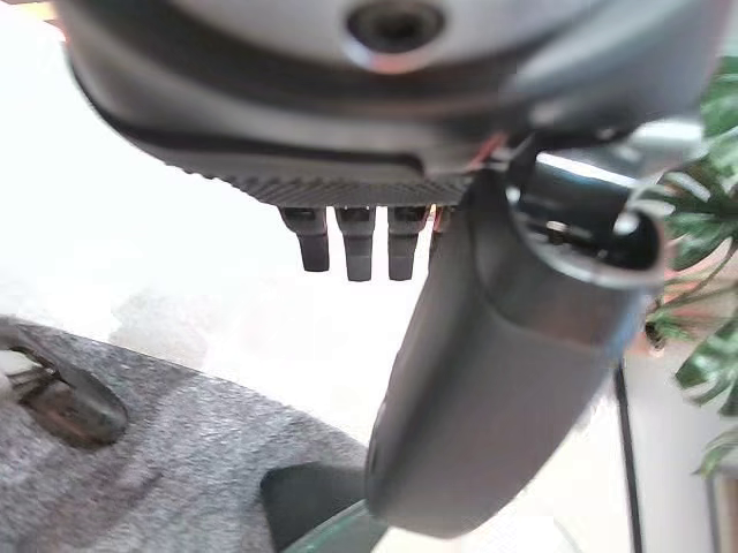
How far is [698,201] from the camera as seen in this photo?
2.605 feet

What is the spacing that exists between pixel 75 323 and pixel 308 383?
34.3 centimetres

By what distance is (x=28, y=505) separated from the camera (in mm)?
405

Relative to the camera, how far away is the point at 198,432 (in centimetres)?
51.5

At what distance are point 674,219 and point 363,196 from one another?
1.008 m

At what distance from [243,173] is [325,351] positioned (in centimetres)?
61.2

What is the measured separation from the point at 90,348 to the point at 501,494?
56.7 cm

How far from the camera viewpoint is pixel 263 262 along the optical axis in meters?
0.608

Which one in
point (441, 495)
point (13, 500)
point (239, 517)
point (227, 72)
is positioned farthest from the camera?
point (239, 517)

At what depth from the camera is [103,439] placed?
443mm

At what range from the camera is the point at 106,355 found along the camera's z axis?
0.471 metres

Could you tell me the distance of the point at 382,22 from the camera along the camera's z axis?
1.64 inches

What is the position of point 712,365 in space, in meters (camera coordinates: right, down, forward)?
(0.787, 0.177, 0.833)

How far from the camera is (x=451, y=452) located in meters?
0.082

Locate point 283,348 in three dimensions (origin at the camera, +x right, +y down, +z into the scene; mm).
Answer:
(-181, 99, 609)

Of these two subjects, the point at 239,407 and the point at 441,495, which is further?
the point at 239,407

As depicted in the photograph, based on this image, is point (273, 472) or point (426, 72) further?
point (273, 472)

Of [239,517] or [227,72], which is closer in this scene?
[227,72]

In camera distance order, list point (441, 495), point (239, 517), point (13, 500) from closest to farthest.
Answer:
1. point (441, 495)
2. point (13, 500)
3. point (239, 517)

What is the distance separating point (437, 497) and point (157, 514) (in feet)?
1.838

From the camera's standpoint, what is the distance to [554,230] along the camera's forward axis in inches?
2.41

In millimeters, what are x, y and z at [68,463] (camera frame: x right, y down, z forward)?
(-402, 217, 433)

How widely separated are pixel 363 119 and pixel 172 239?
58.5 centimetres
